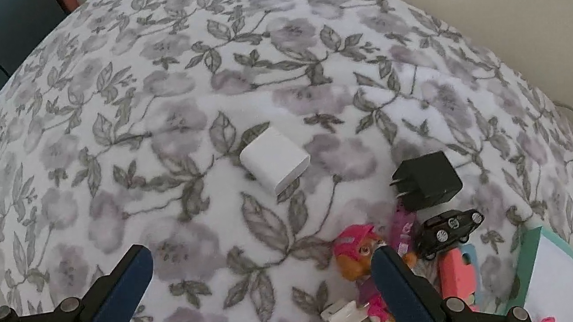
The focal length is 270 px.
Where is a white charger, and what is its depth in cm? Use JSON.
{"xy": [272, 158], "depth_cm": 21.1}
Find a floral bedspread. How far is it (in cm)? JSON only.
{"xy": [113, 140], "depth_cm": 25.9}
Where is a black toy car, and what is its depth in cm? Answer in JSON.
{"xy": [450, 227], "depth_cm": 17.0}
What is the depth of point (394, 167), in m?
0.224
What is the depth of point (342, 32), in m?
0.297
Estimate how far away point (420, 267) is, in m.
0.188
